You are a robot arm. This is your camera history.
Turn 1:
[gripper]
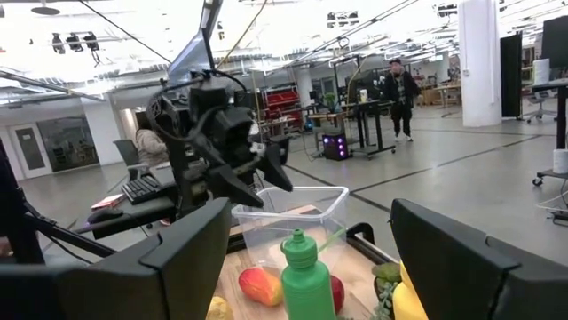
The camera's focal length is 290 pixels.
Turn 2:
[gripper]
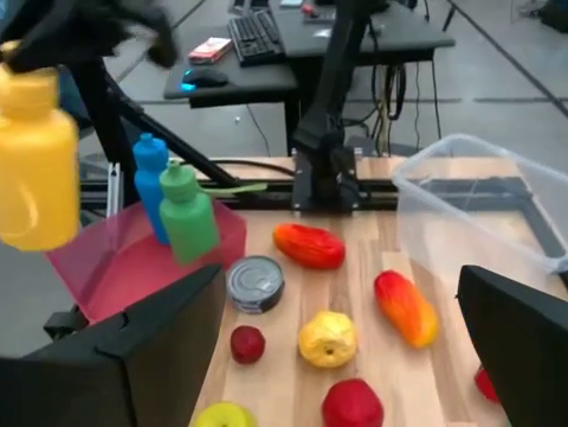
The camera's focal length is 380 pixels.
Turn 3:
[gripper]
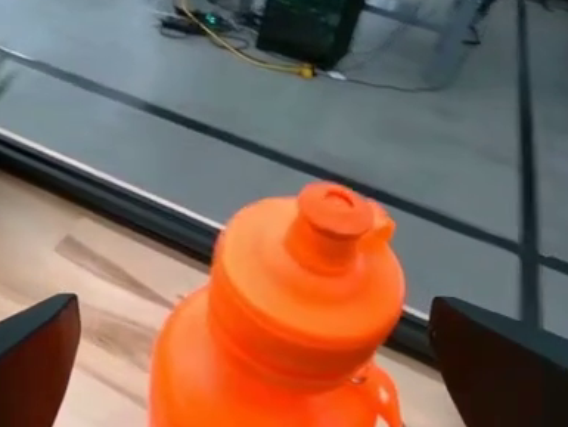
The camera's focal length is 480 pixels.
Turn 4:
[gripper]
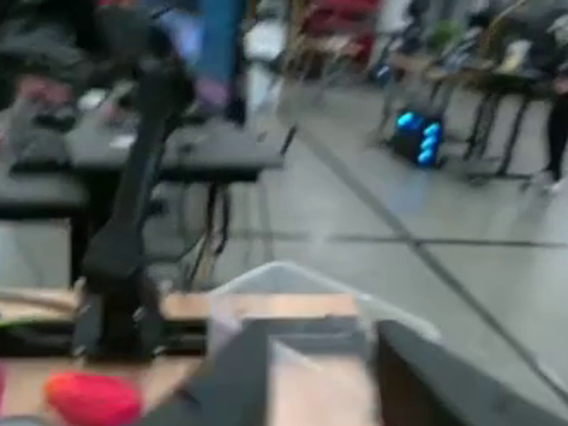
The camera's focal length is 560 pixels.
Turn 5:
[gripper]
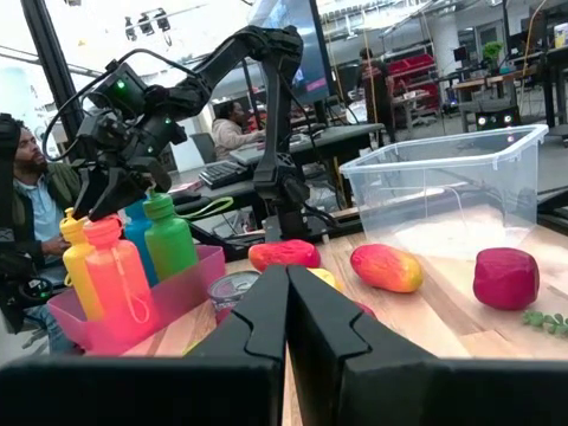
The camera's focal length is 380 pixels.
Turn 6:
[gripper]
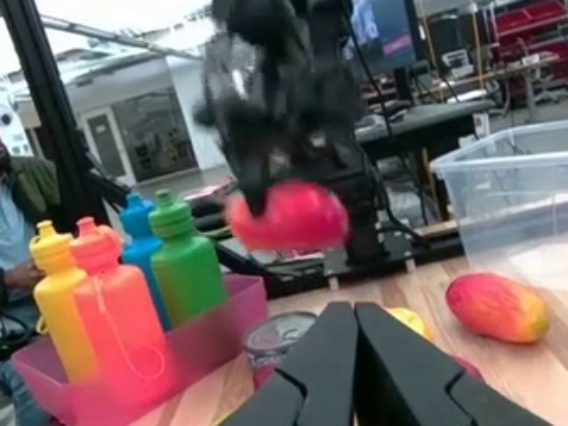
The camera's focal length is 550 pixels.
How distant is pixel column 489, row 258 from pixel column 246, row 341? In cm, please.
29 centimeters
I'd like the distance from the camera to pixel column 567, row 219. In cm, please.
53 centimeters
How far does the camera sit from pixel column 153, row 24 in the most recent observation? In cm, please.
506 centimeters
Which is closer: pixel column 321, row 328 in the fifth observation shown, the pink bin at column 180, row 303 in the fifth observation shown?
pixel column 321, row 328 in the fifth observation shown
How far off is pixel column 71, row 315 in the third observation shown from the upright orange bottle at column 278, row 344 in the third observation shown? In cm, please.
5 centimeters
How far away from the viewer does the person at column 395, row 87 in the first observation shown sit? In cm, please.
481 centimeters
